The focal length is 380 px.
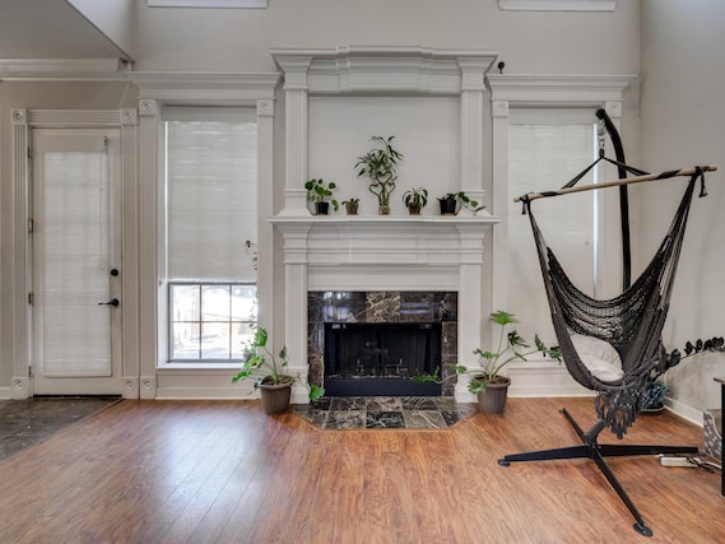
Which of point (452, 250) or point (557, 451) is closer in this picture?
point (557, 451)

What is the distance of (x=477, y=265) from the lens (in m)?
3.12

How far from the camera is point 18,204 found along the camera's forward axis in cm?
331

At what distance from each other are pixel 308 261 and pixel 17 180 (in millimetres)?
2546

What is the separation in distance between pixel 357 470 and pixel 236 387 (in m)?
1.57

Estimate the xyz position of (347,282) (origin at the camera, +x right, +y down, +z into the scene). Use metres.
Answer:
(-0.12, 0.09, 3.20)

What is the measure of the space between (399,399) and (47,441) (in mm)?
2427

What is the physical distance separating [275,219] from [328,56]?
1.38 meters

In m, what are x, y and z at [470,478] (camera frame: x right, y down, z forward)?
(0.59, 1.11, 2.02)

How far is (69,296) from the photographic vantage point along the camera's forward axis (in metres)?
3.34

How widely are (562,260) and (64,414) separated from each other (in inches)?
166

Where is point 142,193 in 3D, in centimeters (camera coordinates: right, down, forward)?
(-185, -66, 327)

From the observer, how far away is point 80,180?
3.34 metres

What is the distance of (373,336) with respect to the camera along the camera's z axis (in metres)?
3.30

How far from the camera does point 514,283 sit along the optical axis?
3.26 metres

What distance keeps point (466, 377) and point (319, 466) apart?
58.2 inches

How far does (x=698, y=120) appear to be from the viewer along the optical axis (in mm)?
2644

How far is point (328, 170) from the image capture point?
3228mm

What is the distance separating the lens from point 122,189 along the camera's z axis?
331 cm

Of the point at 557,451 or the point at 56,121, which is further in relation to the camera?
the point at 56,121
